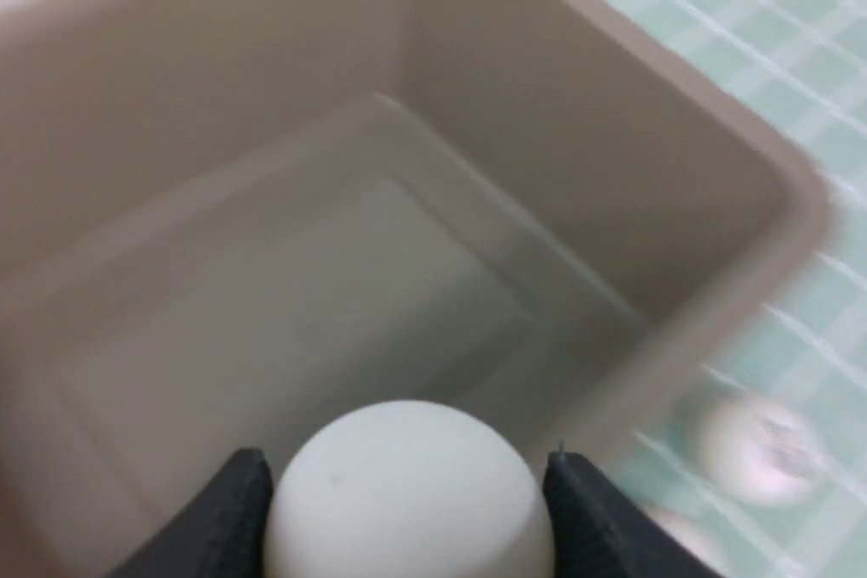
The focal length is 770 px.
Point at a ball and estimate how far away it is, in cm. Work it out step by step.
Location: (409, 522)
Edges: (271, 508), (545, 508)
Apparent size = 545 - 271 = 274 px
True size: about 3.7 cm
Depth = focal length * true size / apparent size = 770 * 3.7 / 274 = 10.4 cm
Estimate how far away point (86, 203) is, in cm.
30.0
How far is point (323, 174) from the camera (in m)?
0.357
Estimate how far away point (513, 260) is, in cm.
34.6
